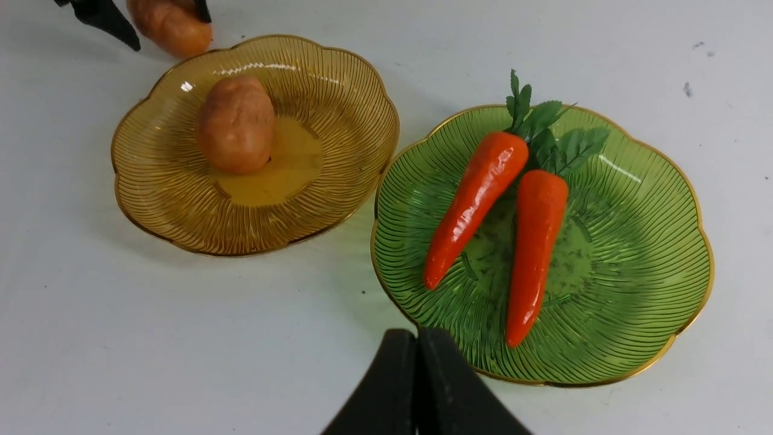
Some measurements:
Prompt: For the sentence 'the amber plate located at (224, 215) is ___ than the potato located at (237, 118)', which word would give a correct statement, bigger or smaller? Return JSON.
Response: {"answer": "bigger"}

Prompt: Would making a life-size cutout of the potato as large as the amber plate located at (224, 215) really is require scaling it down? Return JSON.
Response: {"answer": "no"}

